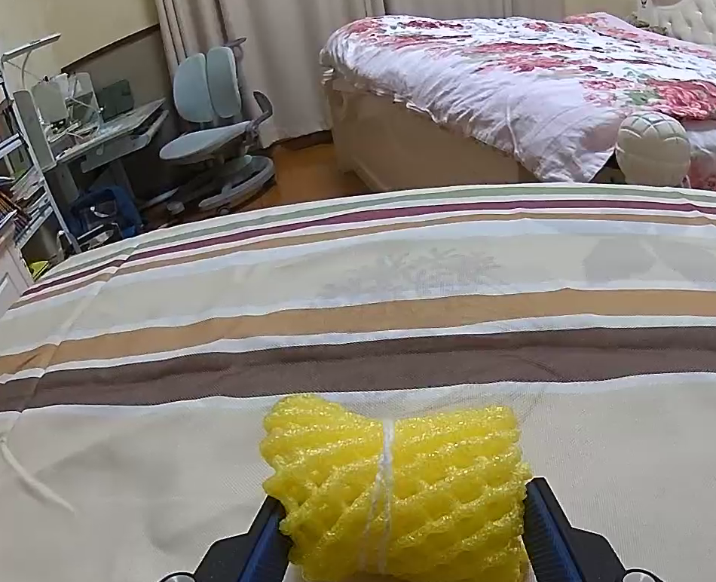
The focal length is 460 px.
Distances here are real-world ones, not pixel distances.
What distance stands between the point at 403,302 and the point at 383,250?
0.053m

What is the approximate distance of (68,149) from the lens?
1.628 m

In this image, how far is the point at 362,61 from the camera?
127.5 cm

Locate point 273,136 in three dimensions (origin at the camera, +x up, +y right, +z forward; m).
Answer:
(0.923, -0.501, 2.596)

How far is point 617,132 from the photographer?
0.460 meters

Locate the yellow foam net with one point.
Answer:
(394, 491)

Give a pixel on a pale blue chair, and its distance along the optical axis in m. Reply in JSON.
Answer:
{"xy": [217, 130], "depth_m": 2.062}

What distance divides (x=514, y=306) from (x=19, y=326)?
0.364 metres

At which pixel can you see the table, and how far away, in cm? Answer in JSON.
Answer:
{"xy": [417, 295], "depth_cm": 22.0}

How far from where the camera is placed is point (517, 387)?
16.0 centimetres

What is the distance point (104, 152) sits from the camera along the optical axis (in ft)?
5.386

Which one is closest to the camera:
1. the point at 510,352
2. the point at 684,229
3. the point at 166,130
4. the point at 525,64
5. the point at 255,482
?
the point at 255,482

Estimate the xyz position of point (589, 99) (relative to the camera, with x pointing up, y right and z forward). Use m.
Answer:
(0.269, 0.292, 0.523)

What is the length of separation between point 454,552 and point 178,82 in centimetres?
245.1

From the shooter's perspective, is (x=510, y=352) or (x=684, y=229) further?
(x=684, y=229)

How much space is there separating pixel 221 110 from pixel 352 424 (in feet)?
7.660

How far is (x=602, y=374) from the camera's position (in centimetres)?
15.7

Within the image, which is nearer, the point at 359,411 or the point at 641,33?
the point at 359,411

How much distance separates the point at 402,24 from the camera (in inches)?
64.25

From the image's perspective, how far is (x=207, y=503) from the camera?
144 mm
